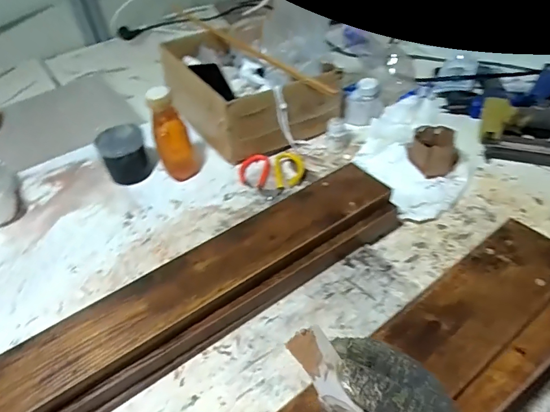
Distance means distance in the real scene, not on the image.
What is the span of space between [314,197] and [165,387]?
305 mm

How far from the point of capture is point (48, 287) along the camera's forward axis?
0.59 m

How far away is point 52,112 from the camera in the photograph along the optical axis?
1039mm

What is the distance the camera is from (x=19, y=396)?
42.5cm

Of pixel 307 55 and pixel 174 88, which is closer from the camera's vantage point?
pixel 307 55

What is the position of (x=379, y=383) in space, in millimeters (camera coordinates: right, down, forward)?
(70, 119, 284)

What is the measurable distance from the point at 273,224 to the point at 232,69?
457 millimetres

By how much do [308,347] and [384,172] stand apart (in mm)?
458

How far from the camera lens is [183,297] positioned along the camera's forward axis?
19.35 inches

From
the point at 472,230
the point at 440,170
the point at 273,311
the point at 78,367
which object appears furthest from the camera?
the point at 440,170

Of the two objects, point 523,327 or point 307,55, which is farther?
point 307,55

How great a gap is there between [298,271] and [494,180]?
0.39m

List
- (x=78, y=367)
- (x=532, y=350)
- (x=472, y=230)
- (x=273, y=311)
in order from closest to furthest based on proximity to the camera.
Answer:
(x=532, y=350) → (x=78, y=367) → (x=273, y=311) → (x=472, y=230)

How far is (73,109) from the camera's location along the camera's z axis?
1075 millimetres

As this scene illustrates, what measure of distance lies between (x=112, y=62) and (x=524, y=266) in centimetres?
116.0

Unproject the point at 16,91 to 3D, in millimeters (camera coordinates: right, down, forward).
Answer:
(-676, -301, 1104)

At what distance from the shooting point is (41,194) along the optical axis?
2.469ft

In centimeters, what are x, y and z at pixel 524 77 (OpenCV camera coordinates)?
(54.0, -27.8, 91.4)

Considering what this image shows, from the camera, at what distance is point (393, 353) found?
0.32 metres

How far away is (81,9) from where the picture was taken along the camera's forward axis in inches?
46.67

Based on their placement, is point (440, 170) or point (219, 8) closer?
point (440, 170)

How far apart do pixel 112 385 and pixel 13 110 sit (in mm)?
808

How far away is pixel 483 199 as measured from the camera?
26.36 inches
